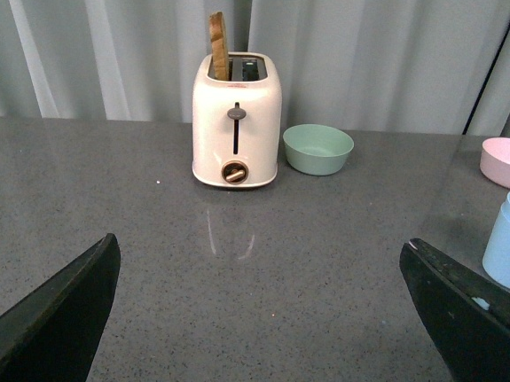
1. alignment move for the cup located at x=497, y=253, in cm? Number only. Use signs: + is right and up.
+30.4, -21.2
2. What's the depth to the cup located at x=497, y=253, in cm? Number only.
40.4
